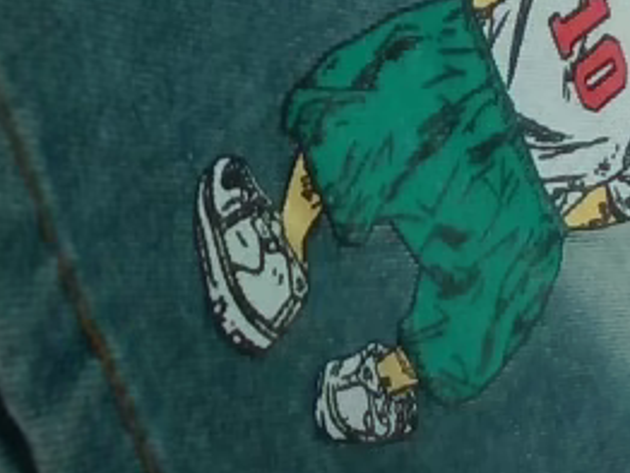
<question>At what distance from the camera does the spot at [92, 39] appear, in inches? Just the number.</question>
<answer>6.6</answer>
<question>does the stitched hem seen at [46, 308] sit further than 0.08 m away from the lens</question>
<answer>Yes.</answer>
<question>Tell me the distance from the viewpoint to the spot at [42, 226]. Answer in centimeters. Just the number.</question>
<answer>15.9</answer>
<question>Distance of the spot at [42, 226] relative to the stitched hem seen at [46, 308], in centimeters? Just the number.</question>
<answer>0.9</answer>
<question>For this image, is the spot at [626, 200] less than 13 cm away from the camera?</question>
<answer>No.</answer>
